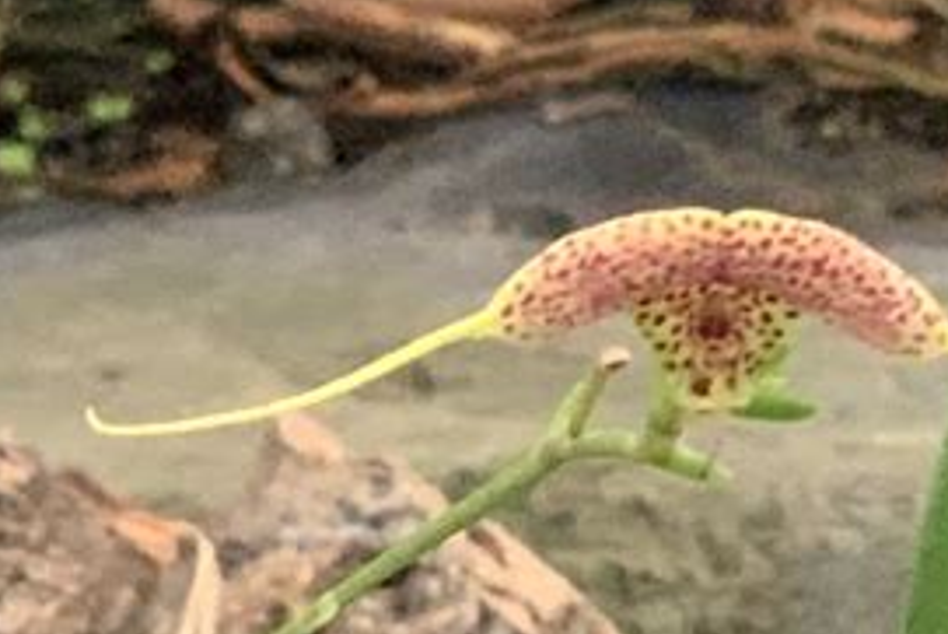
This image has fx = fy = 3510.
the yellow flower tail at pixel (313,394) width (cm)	0.1
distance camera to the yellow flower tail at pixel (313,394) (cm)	20.5
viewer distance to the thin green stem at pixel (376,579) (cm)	22.6
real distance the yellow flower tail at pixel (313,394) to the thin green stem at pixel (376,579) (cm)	2.3
